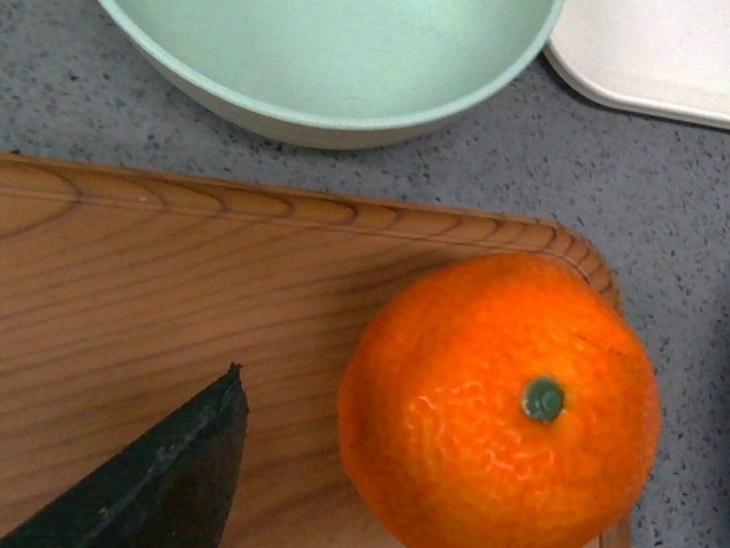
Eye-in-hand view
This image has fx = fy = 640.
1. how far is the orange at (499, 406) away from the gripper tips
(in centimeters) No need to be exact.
approx. 2cm
